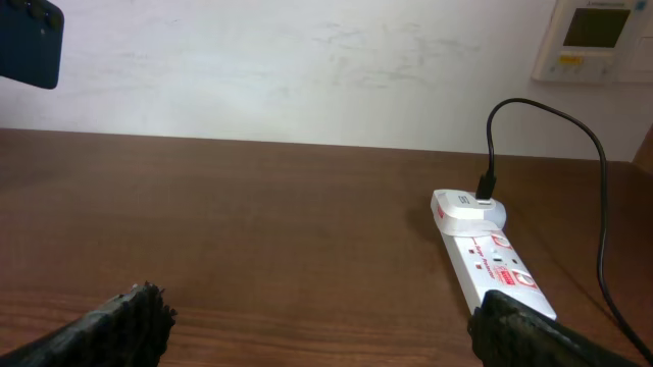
Operator: Is the spot at pixel (445, 23) nearer the camera than the spot at pixel (237, 137), or is it the reverse?
A) the spot at pixel (445, 23)
B) the spot at pixel (237, 137)
Robot: A
Operator: How much depth separates the spot at pixel (305, 232) from the spot at pixel (550, 98)?
A) 92 mm
B) 177 mm
Robot: B
Operator: Of the two, the spot at pixel (44, 103) and the spot at pixel (21, 297), which one is farther back?
A) the spot at pixel (44, 103)
B) the spot at pixel (21, 297)
Robot: A
